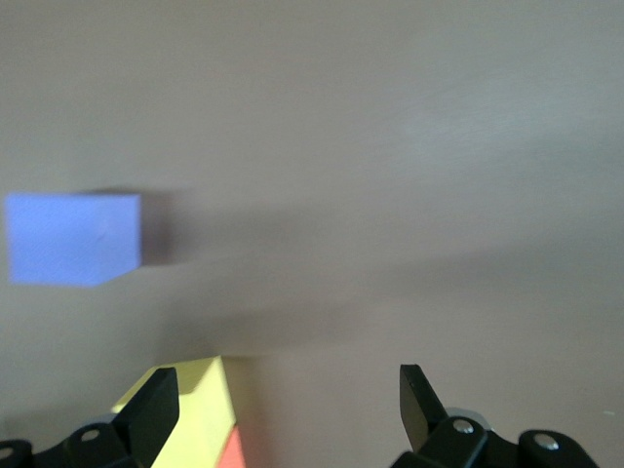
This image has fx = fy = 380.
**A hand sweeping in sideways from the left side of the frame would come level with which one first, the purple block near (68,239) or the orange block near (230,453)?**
the purple block

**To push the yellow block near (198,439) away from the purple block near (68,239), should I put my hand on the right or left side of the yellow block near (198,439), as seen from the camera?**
left

